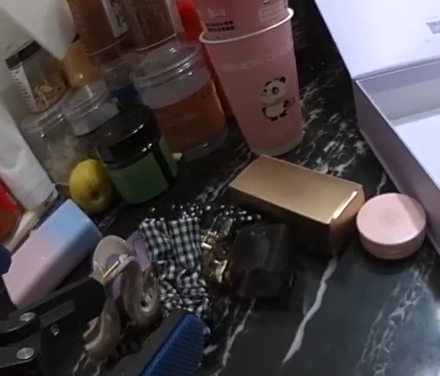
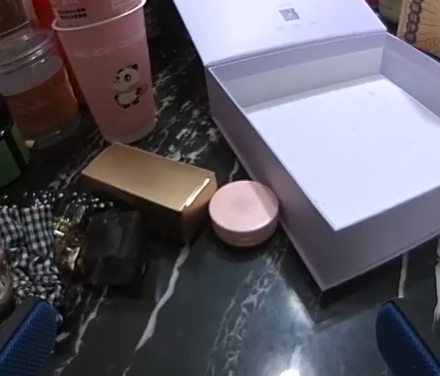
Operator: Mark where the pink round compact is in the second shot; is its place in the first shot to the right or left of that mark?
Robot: right
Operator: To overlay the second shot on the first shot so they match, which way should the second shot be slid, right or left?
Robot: right
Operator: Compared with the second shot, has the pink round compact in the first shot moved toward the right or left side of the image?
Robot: right
